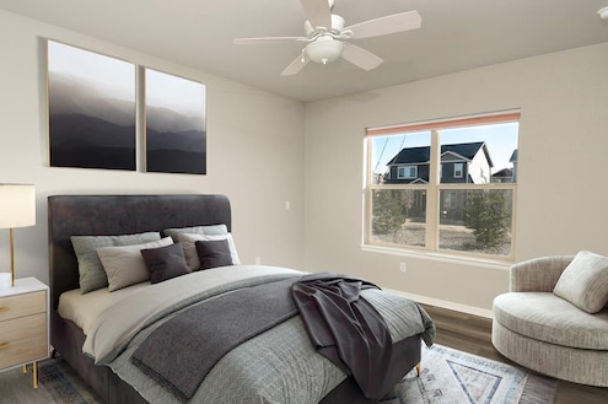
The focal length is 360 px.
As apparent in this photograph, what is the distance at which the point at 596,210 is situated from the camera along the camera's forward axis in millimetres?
3368

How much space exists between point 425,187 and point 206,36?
3010mm

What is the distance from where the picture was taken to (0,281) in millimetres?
2295

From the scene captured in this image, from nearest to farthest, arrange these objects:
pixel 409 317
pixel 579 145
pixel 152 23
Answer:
pixel 409 317, pixel 152 23, pixel 579 145

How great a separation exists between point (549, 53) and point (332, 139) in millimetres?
2556

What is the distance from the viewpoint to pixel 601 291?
8.76 ft

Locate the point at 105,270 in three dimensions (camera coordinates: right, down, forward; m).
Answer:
(-1.52, 0.53, 2.66)

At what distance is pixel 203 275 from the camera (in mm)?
2583

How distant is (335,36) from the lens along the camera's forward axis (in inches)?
92.2

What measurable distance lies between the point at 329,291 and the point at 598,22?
2.94 metres

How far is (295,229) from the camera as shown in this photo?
5.31 m

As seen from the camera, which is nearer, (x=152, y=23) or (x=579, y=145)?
(x=152, y=23)

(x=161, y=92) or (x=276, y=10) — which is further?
(x=161, y=92)

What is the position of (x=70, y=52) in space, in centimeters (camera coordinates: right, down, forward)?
(-194, -124, 291)

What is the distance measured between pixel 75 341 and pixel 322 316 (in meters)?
1.73

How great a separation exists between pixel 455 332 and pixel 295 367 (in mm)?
2425

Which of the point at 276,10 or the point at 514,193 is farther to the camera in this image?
the point at 514,193

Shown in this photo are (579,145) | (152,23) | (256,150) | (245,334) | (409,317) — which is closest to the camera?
(245,334)

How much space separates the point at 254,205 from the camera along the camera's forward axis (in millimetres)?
4644

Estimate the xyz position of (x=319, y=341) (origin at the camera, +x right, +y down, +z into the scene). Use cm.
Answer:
(8, 70, 179)

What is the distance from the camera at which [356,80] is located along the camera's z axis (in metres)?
4.27

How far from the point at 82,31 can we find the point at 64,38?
0.16 m

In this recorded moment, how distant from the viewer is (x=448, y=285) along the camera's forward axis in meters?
4.17
